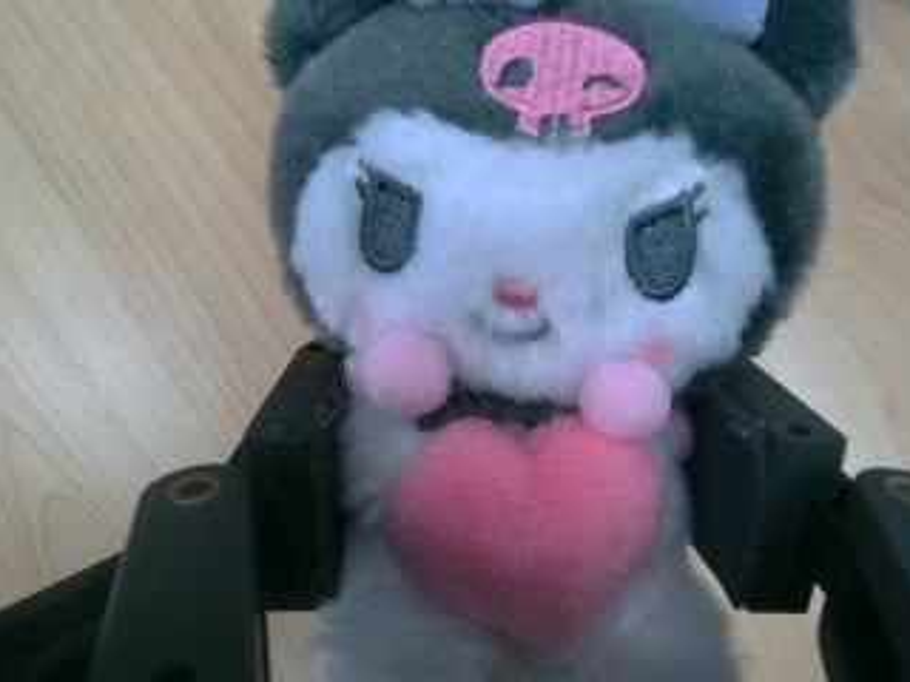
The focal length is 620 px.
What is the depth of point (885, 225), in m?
0.191
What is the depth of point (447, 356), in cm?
7.5
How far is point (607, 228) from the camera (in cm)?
6.9
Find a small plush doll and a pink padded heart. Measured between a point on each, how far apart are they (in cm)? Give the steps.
Small plush doll: at (547, 191), depth ~ 6.8 cm
Pink padded heart: at (521, 518), depth ~ 6.8 cm
Difference in the image plane ~ 3.6 cm
Depth difference = 6.8 - 6.8 = 0.0 cm
Distance = sqrt(difference in the image plane**2 + depth difference**2) = sqrt(3.6**2 + 0.0**2) = 3.6 cm
